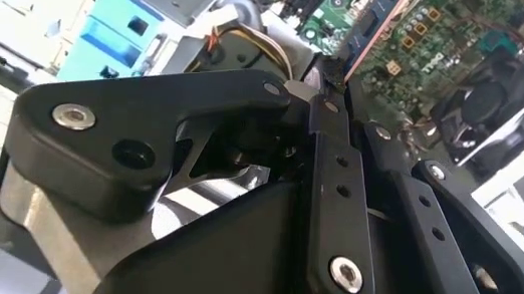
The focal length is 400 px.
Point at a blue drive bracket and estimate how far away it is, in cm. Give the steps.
Location: (120, 29)
Edge pixels: (83, 28), (143, 60)
Apparent size = √((143 - 83)² + (60 - 28)²) = 68 px
Actual size ≈ 4.1 cm
Distance from the camera = focal length · actual size / apparent size = 400 · 4.1 / 68 = 24.1 cm
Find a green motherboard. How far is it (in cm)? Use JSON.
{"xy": [459, 6], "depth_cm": 39.7}
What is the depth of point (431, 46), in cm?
41.8
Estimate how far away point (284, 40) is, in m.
0.424
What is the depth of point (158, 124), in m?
0.078
